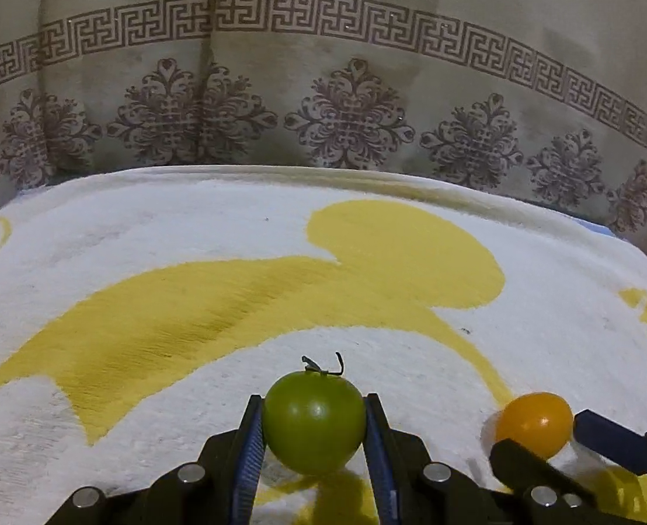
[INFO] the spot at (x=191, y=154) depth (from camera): 38 cm
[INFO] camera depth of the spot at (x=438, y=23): 30 cm
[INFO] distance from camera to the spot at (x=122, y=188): 28 cm
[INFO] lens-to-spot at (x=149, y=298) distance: 18 cm
